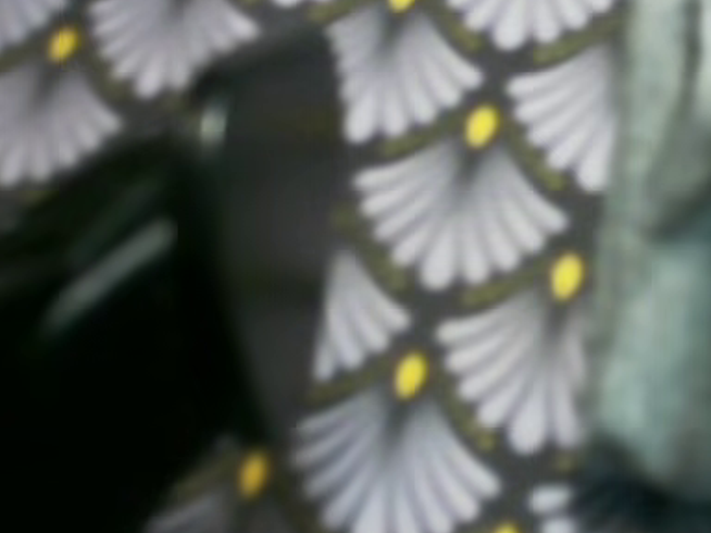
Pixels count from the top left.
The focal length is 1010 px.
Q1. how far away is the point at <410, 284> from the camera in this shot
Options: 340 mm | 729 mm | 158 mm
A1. 158 mm

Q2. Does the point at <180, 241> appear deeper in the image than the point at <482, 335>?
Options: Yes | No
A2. No

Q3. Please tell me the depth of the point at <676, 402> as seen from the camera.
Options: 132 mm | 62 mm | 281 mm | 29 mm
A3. 132 mm

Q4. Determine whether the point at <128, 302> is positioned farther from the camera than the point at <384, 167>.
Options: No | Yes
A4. No

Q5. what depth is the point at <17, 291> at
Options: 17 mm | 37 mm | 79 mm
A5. 79 mm

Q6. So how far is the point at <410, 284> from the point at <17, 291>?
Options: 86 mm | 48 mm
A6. 86 mm

